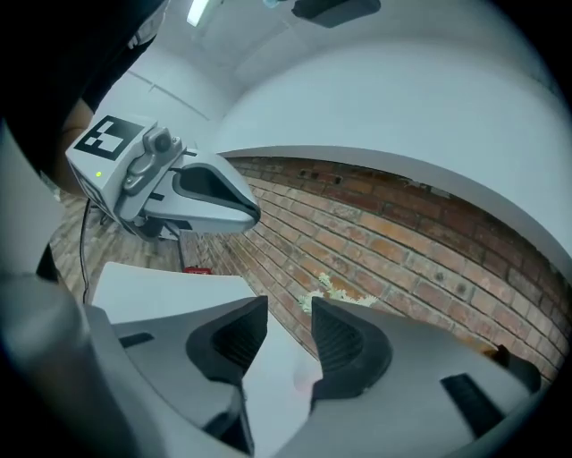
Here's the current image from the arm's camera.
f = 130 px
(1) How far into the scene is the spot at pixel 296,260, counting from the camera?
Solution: 52.3 cm
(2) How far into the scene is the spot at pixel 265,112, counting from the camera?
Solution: 81.3 cm
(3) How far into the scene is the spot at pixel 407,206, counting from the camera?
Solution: 33.2 cm
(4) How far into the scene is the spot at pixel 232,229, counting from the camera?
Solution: 12.0 cm
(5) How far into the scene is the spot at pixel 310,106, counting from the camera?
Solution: 52.2 cm
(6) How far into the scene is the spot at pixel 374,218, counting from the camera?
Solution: 39.0 cm
